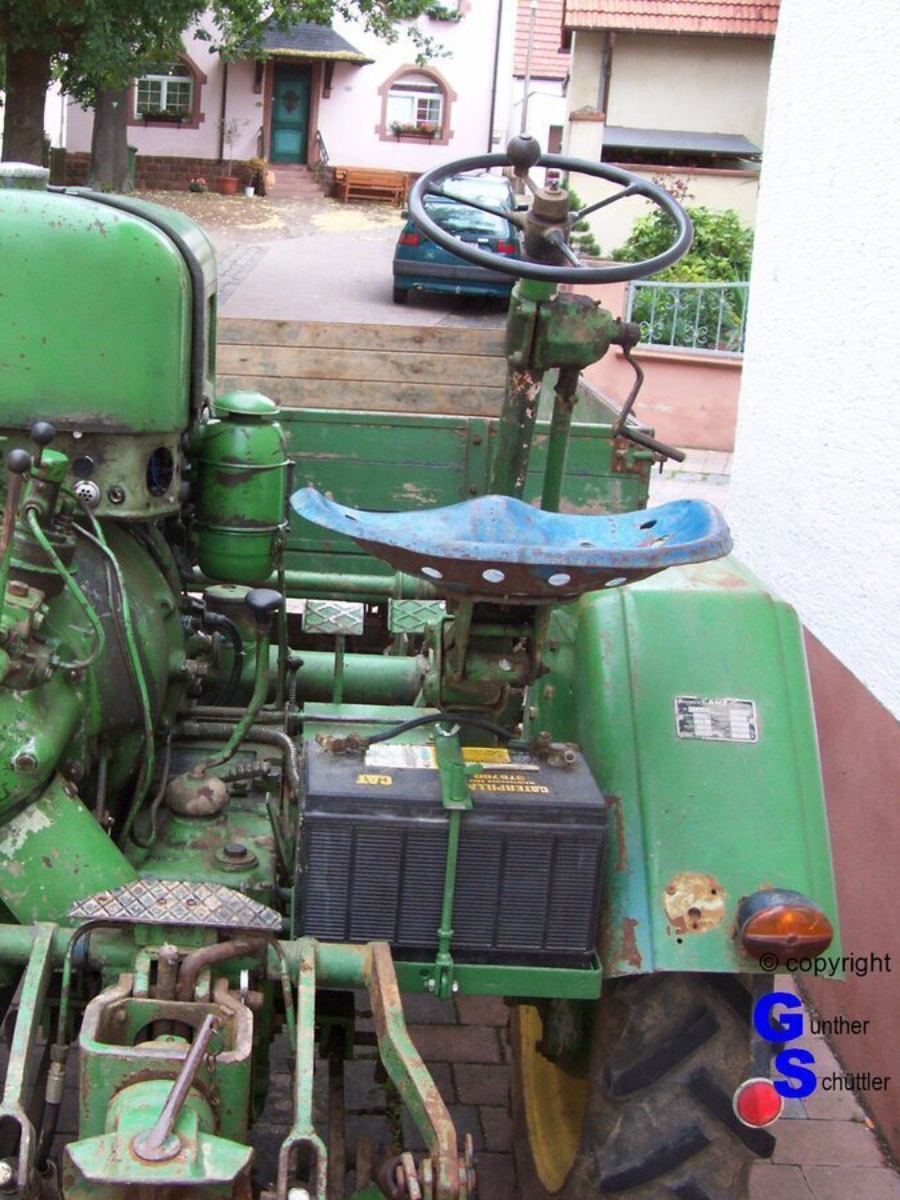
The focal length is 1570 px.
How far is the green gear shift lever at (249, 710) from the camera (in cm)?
203.0
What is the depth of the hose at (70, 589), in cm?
202.0
